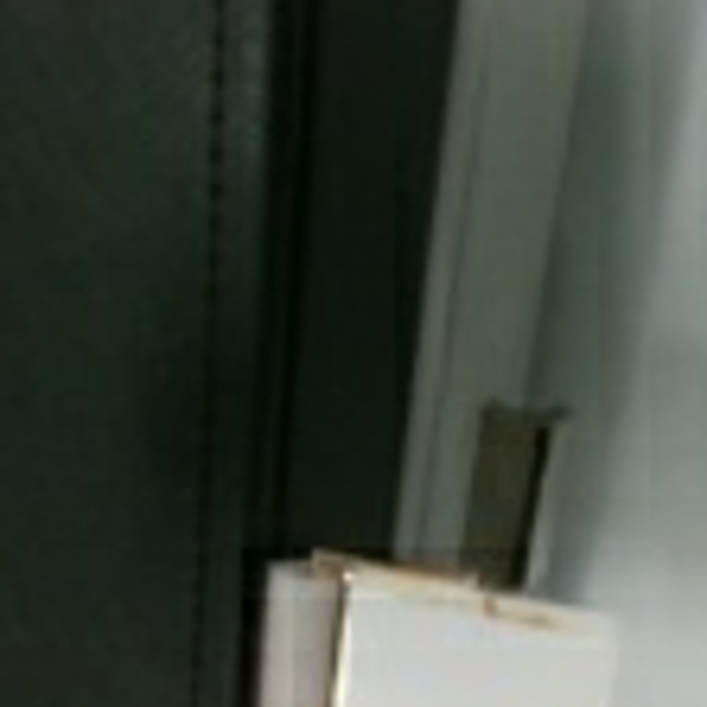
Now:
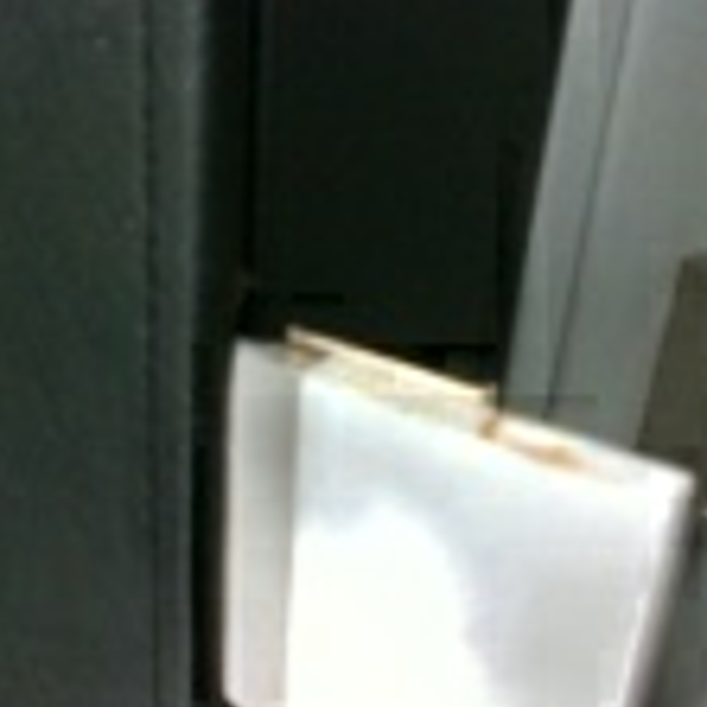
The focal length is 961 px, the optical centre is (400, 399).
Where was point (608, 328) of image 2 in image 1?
[448, 469]
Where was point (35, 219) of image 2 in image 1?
[61, 492]
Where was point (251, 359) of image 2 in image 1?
[283, 578]
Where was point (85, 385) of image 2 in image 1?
[116, 615]
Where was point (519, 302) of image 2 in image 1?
[404, 473]
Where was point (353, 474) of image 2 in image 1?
[392, 652]
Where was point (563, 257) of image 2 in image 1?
[426, 433]
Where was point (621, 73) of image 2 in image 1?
[452, 303]
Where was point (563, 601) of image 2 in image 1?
out of view
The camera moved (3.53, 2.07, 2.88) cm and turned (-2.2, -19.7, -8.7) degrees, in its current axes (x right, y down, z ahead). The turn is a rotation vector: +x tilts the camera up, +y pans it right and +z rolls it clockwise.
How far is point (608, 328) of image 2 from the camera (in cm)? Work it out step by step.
Match in image 1: (448, 469)
Lens distortion: small
Corrected for the turn = (448, 469) rotated by (2.2, 19.7, 8.7) degrees = (788, 469)
Shift in x = 788 - 608 = 180 px
Pixels from centre = 788 - 400 = 388 px
Depth = (focal length · move right - pixels from centre · move ahead) / shift = (961 · 3.53 - 388 · 2.88) / 180 = (3392.33 - 1117.44) / 180 = 2274.89 / 180 = 12.6 cm
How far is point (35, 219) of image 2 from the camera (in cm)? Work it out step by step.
Match in image 1: (61, 492)
Lens distortion: small
Corrected for the turn = (61, 492) rotated by (2.2, 19.7, 8.7) degrees = (397, 425)
Shift in x = 397 - 35 = 362 px
Pixels from centre = 397 - 400 = -3 px
Depth = (focal length · move right - pixels from centre · move ahead) / shift = (961 · 3.53 - (-3) · 2.88) / 362 = (3392.33 - (-8.64)) / 362 = 3400.97 / 362 = 9.4 cm
